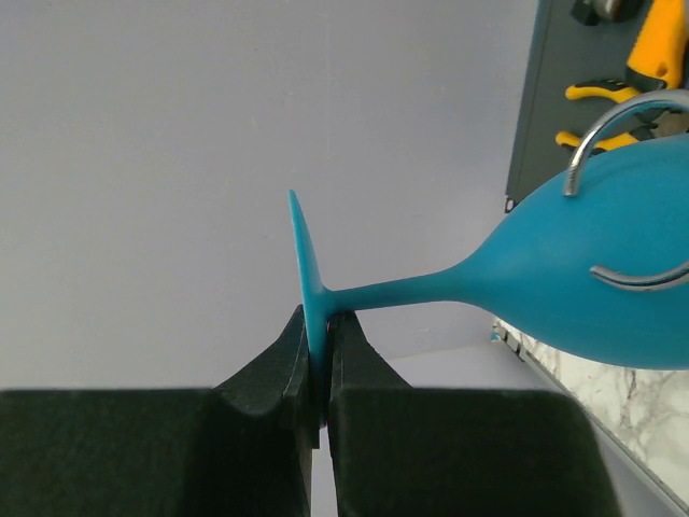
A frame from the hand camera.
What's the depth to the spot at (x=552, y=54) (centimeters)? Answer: 38.1
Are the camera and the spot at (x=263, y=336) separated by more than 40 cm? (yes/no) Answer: Yes.
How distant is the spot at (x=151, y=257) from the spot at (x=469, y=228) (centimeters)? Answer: 38.7
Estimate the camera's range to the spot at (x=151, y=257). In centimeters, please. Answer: 46.2
